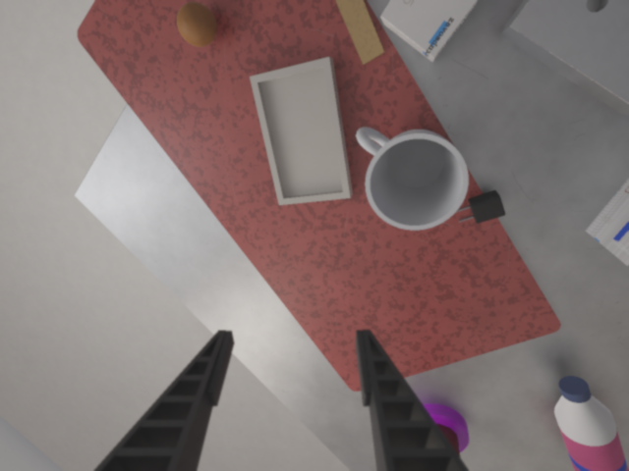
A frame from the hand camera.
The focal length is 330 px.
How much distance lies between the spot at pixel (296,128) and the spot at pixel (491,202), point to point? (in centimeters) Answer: 23.6
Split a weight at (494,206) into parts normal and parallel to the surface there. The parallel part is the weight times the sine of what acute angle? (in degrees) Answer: 1
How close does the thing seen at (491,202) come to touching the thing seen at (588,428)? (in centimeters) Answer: 24.1
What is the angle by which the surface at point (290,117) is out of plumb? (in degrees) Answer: 90
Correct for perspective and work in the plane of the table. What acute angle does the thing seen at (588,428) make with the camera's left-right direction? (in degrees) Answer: 63
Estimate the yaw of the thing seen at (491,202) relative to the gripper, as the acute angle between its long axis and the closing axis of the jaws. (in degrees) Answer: 25
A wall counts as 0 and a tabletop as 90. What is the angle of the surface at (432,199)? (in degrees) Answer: 4
